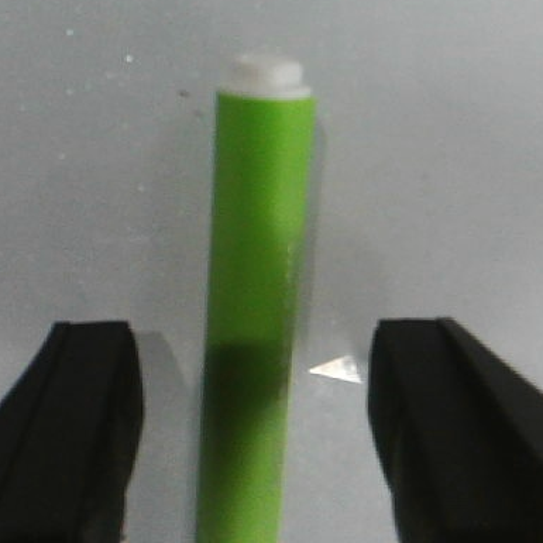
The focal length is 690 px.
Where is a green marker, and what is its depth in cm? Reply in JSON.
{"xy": [265, 106], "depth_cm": 10.5}
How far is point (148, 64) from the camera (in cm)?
11.9
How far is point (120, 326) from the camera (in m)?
0.108
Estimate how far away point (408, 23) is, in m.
0.116
